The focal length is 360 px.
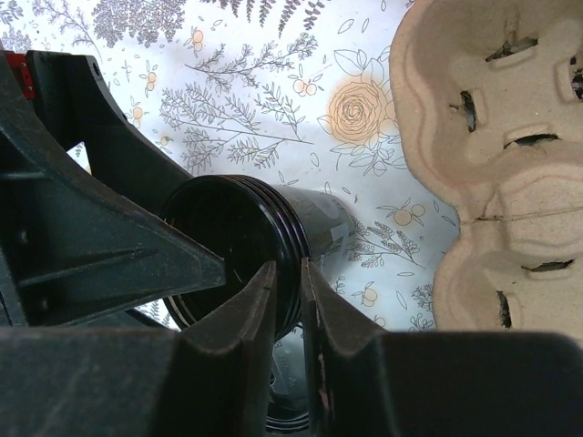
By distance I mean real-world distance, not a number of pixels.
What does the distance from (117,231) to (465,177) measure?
0.154 metres

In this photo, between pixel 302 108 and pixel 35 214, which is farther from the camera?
pixel 302 108

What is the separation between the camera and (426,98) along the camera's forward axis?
6.29 inches

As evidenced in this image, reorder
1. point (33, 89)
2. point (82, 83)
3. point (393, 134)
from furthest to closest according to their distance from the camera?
point (393, 134), point (82, 83), point (33, 89)

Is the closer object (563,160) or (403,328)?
(563,160)

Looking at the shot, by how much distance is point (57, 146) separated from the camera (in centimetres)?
12.7

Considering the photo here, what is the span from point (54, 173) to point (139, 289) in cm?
6.0

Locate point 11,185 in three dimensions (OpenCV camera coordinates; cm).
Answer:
(-9.9, -1.3, 12.5)

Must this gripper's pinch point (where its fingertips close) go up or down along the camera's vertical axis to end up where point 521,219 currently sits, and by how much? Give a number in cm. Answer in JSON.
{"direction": "up", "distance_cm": 2.0}

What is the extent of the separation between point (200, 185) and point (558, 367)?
0.153 metres

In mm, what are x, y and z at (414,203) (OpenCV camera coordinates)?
(80, -12, 232)

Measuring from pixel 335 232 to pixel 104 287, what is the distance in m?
0.123

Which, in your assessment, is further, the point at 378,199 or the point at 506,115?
the point at 378,199

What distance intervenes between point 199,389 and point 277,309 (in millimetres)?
107

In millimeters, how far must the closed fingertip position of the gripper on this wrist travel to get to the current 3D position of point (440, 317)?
75

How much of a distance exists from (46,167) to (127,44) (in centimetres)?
27.0

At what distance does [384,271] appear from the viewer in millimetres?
247

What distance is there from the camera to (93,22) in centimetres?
34.8

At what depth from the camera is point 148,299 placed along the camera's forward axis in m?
0.155

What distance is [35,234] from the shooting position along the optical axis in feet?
0.445

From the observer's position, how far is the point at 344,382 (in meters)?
0.051

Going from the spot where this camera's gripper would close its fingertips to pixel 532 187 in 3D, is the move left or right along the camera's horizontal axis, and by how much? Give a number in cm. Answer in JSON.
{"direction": "right", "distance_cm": 9.9}

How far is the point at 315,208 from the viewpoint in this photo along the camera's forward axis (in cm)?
19.2

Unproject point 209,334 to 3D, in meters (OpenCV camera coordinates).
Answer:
(-0.017, 0.023, 0.075)

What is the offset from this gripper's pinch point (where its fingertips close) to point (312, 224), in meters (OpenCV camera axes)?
(0.012, -0.018, 0.026)

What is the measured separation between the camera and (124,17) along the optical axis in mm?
329

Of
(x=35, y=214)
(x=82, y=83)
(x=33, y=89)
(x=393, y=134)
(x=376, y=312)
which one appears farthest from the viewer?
(x=376, y=312)
